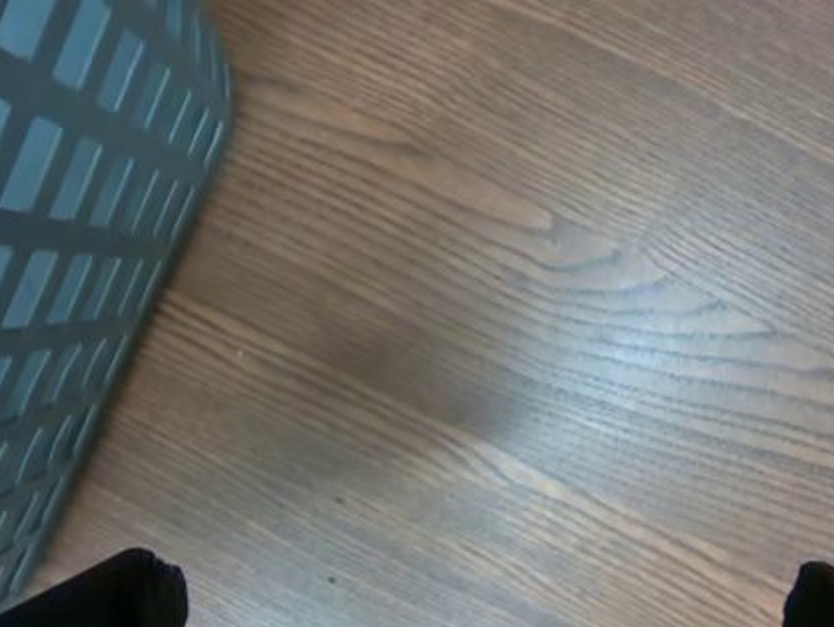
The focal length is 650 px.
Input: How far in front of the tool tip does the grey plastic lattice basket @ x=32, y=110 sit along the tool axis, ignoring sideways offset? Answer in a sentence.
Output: For the fingertips to be even with the grey plastic lattice basket @ x=32, y=110, the arm must advance 0.106 meters.
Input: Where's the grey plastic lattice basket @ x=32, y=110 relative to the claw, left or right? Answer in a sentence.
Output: Measured against the claw, the grey plastic lattice basket @ x=32, y=110 lies left.
